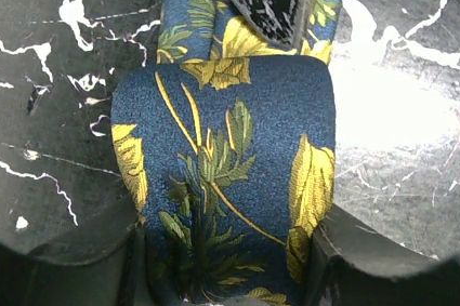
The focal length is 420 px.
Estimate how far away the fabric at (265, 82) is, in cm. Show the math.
Actual span ~ 4.3 cm
Edge pixels: (145, 68), (331, 90)
Apparent span = sqrt((331 - 145)**2 + (90 - 68)**2) = 187 px
Distance = focal length * actual span / apparent span = 420 * 4.3 / 187 = 9.7 cm
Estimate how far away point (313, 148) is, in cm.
9.1
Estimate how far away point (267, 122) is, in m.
0.091
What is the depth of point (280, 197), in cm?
9.1
